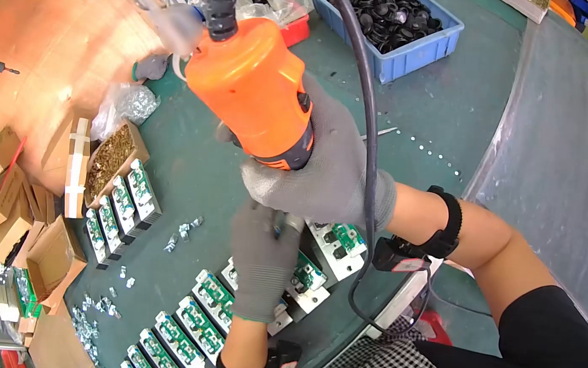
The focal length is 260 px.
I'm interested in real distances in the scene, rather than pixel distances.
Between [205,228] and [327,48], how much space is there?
43.1 cm

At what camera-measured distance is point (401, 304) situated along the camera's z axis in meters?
0.37

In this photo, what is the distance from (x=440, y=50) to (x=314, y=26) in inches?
11.15

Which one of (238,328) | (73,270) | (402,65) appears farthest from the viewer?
(73,270)

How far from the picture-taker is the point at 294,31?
1.515ft

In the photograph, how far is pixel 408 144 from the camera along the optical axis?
38.8 centimetres

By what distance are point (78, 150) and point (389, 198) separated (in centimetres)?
61.5

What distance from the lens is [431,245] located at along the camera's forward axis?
213 millimetres

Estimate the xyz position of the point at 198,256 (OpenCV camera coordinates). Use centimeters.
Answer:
(-16.9, 13.0, 43.2)

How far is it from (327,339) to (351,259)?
0.434ft

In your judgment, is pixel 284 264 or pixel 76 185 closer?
pixel 284 264

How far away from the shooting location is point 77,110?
0.57 meters

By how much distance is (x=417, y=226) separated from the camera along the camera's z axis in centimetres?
20.1

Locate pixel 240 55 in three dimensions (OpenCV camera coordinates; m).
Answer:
(-0.018, -0.045, 0.081)

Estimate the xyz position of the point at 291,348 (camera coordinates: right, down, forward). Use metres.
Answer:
(-0.002, 0.211, 0.287)

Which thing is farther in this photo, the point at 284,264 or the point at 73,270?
the point at 73,270

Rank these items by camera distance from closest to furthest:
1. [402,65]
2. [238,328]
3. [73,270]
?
[238,328] < [402,65] < [73,270]

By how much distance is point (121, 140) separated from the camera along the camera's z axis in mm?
545

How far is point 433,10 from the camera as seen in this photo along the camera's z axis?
0.37 metres

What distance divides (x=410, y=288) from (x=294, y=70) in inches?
15.46

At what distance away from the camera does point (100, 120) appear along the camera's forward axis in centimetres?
48.8

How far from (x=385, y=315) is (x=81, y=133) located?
0.75m
